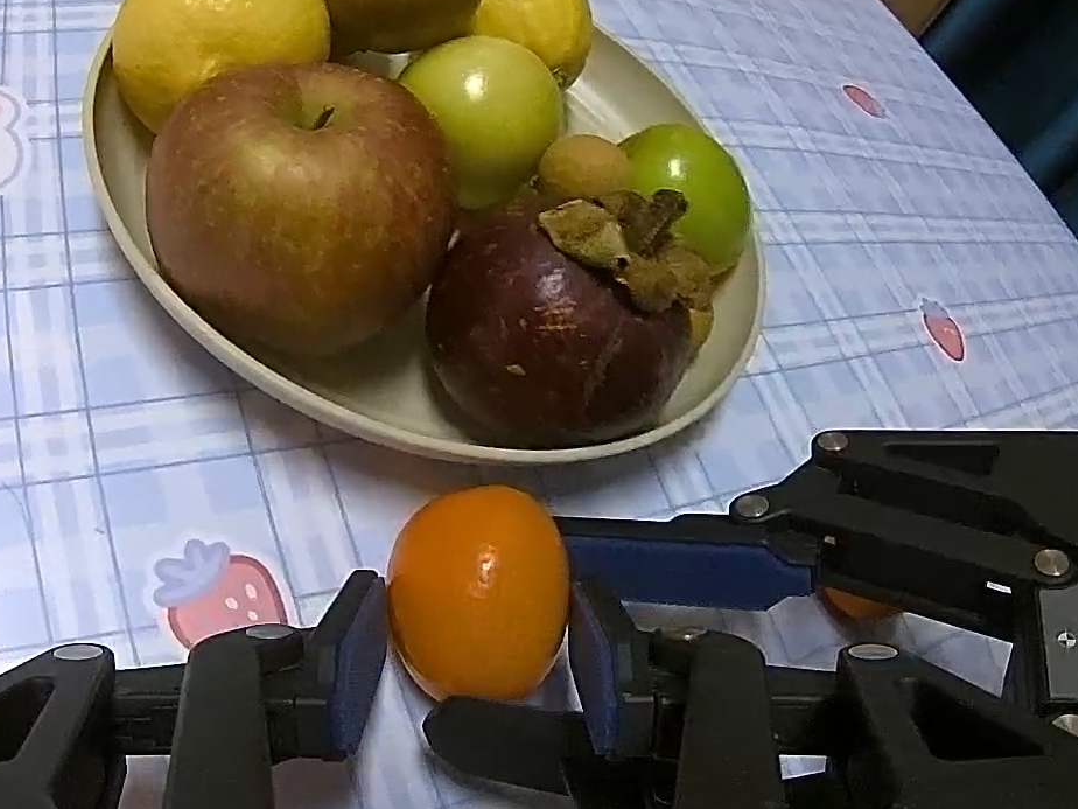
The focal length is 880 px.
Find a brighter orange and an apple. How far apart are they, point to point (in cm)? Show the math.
Brighter orange: pixel (478, 564), depth ≈ 14.3 cm
Apple: pixel (298, 189), depth ≈ 14.8 cm
Offset in the image plane ≈ 7.1 cm
Depth offset = 14.8 - 14.3 = 0.5 cm
Distance = √(offset in the image plane² + depth offset²) = √(7.1² + 0.5²) = 7.1 cm
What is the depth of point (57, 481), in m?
0.160
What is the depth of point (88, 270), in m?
0.189
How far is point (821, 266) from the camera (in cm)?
30.0
